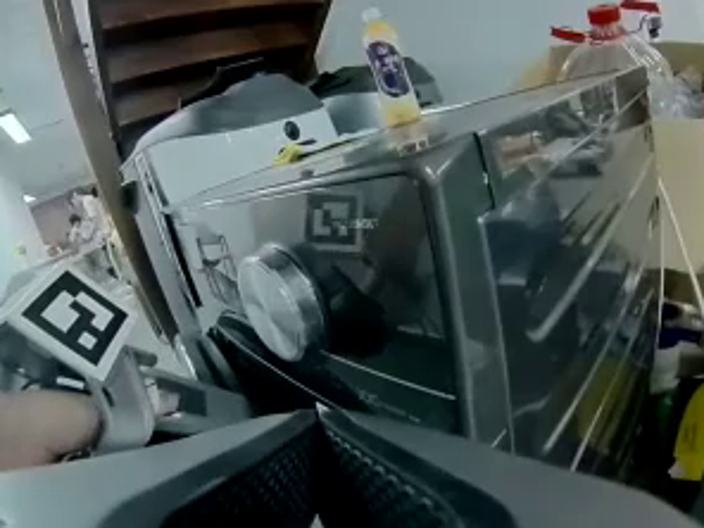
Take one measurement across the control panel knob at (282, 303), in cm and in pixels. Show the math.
True size ~ 5.5 cm
Opposite edges: (251, 254), (309, 347)
Size in pixels = sqrt((309 - 251)**2 + (347 - 254)**2) = 110 px
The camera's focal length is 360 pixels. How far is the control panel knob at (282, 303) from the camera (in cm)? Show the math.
Distance = focal length * true size / size in pixels = 360 * 5.5 / 110 = 18.0 cm
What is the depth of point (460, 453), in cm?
7.8
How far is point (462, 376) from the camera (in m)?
0.120
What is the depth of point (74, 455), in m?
0.152
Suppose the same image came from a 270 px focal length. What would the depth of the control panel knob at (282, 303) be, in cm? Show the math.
Distance = focal length * true size / size in pixels = 270 * 5.5 / 110 = 13.5 cm
